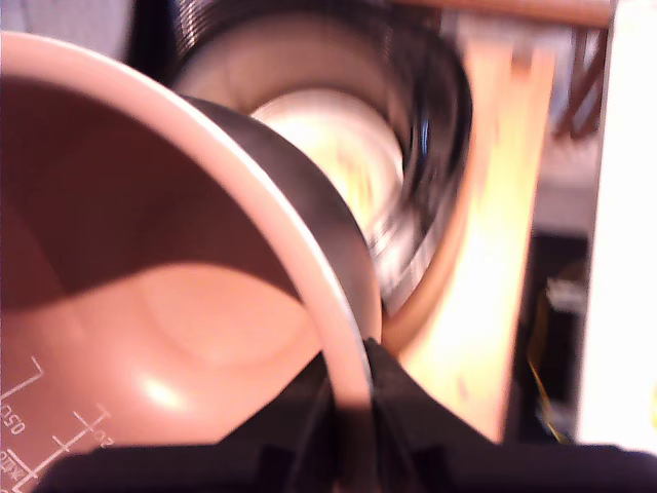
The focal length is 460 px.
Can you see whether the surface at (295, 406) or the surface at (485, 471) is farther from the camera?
surface at (295, 406)
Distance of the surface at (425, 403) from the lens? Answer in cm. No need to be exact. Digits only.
9
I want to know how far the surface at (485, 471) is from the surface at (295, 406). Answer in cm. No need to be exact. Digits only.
5
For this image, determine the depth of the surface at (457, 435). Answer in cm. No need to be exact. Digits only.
8
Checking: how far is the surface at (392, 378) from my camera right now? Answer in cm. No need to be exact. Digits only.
10
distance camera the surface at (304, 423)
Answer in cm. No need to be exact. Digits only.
9
